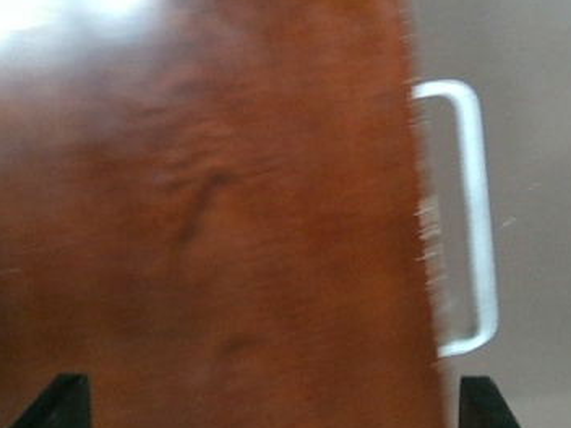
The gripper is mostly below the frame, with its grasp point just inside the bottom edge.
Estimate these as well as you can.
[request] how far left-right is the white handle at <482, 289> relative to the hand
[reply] 15.5 centimeters right.
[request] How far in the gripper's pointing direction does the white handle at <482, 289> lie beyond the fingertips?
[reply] ~37.1 centimeters.
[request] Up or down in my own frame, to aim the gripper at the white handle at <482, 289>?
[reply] Down.
